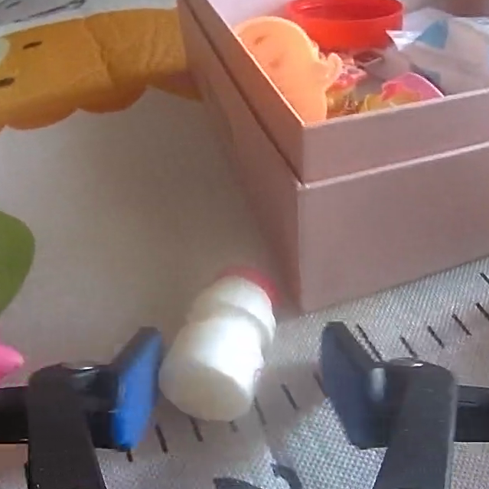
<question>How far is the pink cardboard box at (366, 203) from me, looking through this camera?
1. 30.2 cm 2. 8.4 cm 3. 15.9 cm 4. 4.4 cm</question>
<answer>3.</answer>
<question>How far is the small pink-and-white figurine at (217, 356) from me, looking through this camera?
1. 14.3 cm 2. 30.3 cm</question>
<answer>1.</answer>
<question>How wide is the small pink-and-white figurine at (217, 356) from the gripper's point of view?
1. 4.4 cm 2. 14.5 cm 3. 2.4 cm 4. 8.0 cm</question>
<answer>3.</answer>
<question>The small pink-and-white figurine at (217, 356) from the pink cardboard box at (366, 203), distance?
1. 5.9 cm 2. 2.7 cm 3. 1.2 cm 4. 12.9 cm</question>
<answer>1.</answer>
